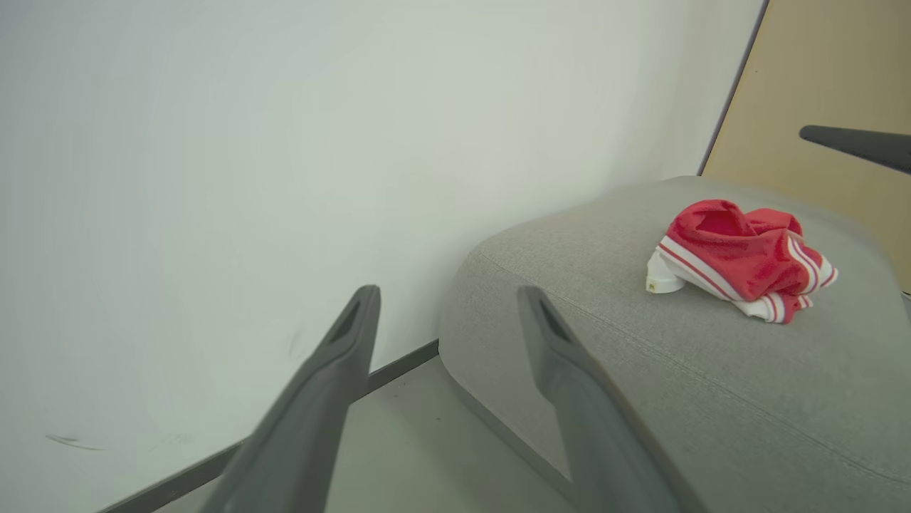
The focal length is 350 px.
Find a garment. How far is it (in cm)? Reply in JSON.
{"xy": [735, 251], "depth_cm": 35.0}
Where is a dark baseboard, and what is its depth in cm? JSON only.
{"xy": [197, 474], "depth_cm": 47.4}
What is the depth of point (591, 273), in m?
0.43
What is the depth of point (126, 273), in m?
0.33
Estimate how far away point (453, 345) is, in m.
0.55
